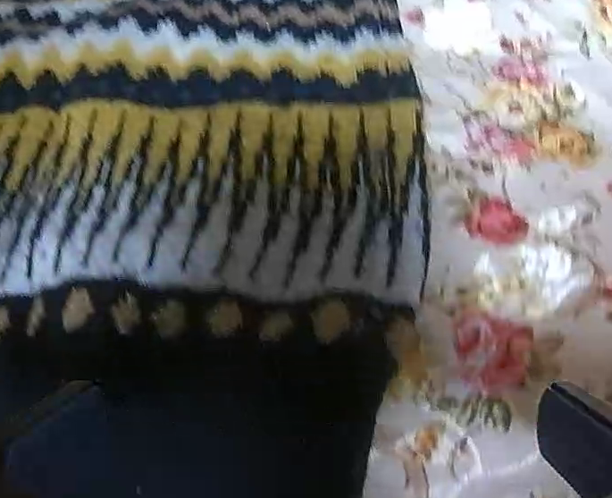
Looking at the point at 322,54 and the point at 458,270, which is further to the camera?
the point at 322,54

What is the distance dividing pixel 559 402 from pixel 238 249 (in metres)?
0.110

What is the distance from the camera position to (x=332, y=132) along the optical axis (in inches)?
9.14

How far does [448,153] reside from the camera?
0.231 meters

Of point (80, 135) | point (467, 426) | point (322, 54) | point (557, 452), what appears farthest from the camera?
point (322, 54)

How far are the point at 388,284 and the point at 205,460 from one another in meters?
0.070

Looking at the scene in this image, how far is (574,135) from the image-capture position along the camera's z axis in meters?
0.243

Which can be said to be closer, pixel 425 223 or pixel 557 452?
pixel 557 452

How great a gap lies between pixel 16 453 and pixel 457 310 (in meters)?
0.133

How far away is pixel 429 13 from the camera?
28.0 centimetres

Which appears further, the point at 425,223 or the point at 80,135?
the point at 80,135

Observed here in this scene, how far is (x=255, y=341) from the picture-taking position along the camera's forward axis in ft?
0.584

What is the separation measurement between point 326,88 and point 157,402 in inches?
5.37

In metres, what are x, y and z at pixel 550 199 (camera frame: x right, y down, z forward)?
(0.085, -0.017, 0.221)

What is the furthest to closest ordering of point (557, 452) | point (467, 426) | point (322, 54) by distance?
point (322, 54), point (467, 426), point (557, 452)

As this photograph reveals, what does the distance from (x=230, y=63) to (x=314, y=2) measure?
0.182 ft

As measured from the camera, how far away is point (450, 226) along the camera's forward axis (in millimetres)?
209

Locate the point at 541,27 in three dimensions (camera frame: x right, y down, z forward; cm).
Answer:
(10.5, -9.9, 27.5)

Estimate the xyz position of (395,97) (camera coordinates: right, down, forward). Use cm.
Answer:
(3.3, -5.6, 24.0)

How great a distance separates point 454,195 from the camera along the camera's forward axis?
0.716ft

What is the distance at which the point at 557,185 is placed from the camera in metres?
0.226

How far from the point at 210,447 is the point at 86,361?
43 millimetres

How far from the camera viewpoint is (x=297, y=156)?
223 millimetres
